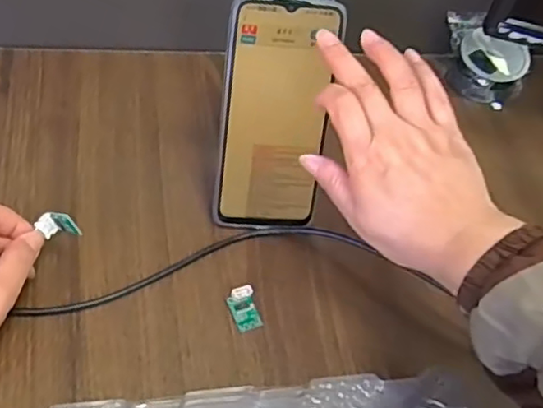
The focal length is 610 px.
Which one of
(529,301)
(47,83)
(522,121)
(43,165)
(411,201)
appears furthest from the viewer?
(522,121)

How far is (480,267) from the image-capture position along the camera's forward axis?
32.2cm

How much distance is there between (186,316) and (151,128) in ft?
0.576

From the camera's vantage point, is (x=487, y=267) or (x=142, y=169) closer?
(x=487, y=267)

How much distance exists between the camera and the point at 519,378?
12.55 inches

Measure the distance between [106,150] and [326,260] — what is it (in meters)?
0.193

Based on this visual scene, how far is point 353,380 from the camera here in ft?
1.123

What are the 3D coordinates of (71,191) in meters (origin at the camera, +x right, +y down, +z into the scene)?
(-0.152, -0.010, 0.445)

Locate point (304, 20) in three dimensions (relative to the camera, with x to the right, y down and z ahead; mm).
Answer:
(21, -120, 398)

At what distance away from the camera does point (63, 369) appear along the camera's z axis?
0.361m

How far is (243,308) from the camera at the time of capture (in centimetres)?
41.1

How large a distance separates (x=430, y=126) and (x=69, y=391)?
0.266 m

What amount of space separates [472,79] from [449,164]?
28.4cm

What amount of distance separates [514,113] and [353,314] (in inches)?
11.25

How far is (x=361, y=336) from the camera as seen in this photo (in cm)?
42.1

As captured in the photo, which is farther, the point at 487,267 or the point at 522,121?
the point at 522,121

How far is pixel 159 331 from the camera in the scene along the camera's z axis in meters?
0.390

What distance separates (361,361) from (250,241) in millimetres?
114

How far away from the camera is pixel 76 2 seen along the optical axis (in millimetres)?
550

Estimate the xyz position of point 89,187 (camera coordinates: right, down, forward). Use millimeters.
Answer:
(-139, -12, 451)

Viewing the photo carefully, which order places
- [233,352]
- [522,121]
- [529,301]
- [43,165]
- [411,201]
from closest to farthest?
1. [529,301]
2. [411,201]
3. [233,352]
4. [43,165]
5. [522,121]

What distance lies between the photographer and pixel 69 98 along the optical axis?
19.84 inches

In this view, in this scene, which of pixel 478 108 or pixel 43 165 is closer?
pixel 43 165
